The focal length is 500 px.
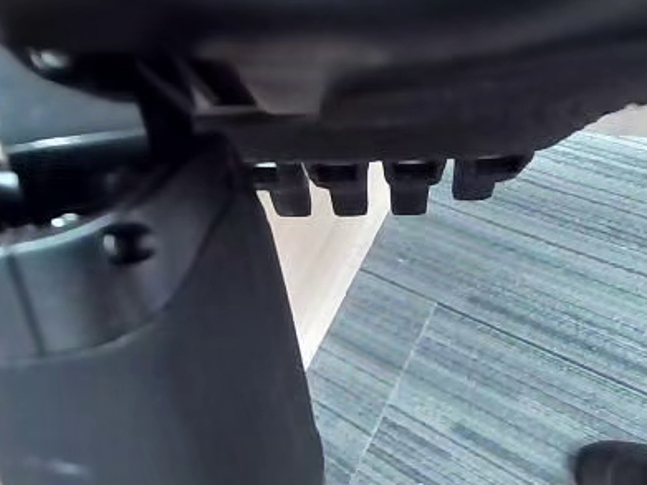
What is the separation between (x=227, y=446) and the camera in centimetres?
6.0

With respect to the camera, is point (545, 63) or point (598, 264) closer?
point (545, 63)

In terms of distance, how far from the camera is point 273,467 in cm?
6.8

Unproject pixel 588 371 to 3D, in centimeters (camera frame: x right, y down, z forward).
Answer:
(28.3, 13.8, 51.0)

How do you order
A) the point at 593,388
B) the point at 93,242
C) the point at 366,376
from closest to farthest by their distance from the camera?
the point at 93,242, the point at 593,388, the point at 366,376

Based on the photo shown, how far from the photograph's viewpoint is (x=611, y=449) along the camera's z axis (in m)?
0.47

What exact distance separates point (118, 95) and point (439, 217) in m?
0.60

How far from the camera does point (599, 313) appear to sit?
522 millimetres

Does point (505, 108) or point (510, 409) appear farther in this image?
point (510, 409)

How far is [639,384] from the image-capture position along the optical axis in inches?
19.21

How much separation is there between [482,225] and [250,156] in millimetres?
566

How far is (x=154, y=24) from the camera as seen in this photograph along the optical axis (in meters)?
0.05

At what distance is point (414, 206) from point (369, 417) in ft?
1.66

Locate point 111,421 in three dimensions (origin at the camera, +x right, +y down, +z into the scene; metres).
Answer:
(-0.022, 0.019, 0.052)

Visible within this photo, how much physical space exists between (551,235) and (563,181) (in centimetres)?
6.9

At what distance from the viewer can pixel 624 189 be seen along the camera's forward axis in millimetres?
551

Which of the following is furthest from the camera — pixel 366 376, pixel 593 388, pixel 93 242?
pixel 366 376

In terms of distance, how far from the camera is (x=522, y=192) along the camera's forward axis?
0.60 m

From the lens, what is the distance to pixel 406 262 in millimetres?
630

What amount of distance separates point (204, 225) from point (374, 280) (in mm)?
587

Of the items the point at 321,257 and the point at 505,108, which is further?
the point at 321,257

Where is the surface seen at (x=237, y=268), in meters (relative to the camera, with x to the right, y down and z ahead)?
(-0.011, 0.004, 0.065)
